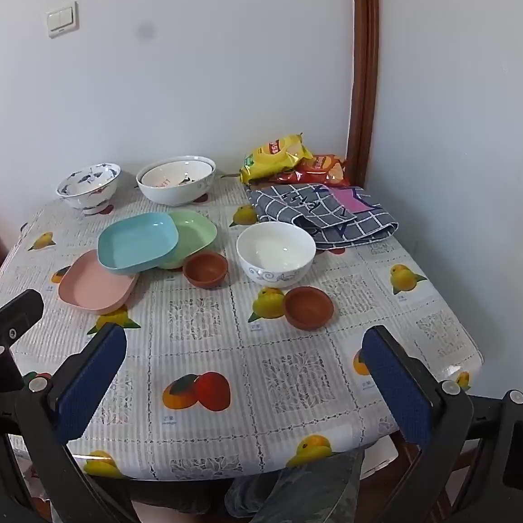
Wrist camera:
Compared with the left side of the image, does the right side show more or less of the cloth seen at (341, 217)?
more

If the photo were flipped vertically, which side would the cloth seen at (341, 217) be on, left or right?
right

